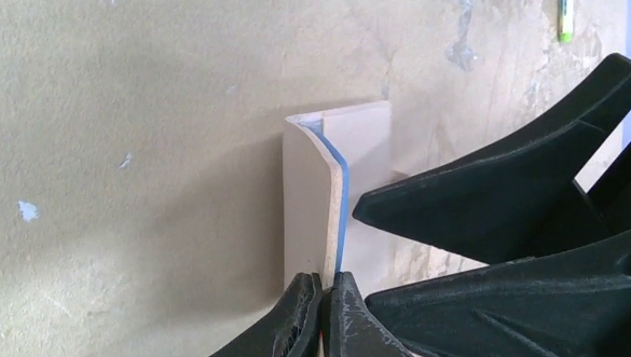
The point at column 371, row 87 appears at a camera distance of 10 inches.
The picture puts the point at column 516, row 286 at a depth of 5 inches.
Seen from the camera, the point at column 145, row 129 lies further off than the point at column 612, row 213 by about 1 inch.
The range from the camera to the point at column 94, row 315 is 7 inches.
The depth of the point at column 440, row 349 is 6 inches.
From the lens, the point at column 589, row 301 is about 5 inches away.
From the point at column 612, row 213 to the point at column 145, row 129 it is 7 inches.
